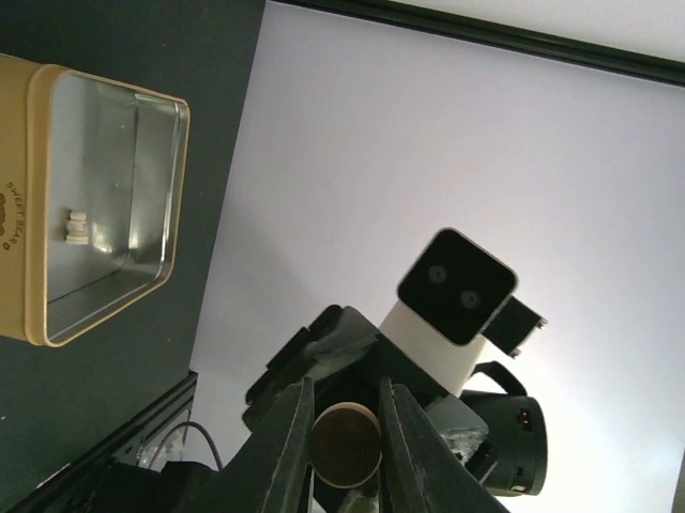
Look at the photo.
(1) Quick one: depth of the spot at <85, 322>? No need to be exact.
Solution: Close to 32 cm.
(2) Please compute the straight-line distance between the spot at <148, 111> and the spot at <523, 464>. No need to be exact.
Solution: About 39 cm apart.
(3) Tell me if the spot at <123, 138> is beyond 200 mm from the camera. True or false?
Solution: true
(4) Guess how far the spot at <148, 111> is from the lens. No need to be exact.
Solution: Maybe 37 cm.
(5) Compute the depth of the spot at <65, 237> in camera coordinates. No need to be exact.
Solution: The depth is 35 cm.
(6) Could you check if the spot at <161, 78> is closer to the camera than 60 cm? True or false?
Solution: true
